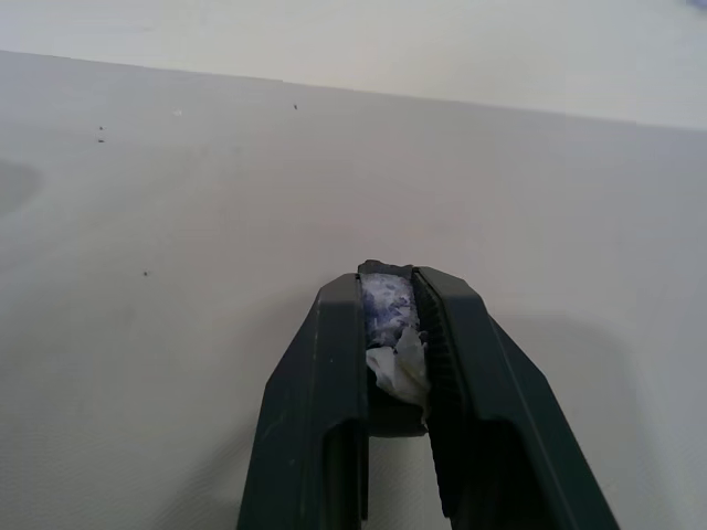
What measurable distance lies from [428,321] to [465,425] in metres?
0.020

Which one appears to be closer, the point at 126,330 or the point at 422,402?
the point at 422,402

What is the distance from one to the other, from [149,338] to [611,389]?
11.6 cm

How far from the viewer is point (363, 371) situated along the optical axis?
63 mm

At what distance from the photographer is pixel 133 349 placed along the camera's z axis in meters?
0.107

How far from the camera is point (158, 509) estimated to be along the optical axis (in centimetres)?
8.3

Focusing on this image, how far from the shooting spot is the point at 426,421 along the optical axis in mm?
72

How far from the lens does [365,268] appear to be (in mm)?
98

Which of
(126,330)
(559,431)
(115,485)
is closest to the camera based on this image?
(559,431)

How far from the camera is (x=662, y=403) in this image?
0.103m

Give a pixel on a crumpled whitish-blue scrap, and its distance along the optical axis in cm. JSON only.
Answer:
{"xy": [391, 330], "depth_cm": 8.1}

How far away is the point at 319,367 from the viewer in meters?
0.063

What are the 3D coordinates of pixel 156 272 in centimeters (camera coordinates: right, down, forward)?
(-5.6, 0.2, 12.8)

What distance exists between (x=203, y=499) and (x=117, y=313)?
0.188 feet

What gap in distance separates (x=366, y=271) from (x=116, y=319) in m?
0.069

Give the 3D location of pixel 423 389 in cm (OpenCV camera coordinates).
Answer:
(1.3, 2.1, 7.1)

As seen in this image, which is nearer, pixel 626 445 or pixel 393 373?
pixel 393 373

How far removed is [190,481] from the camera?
0.086m
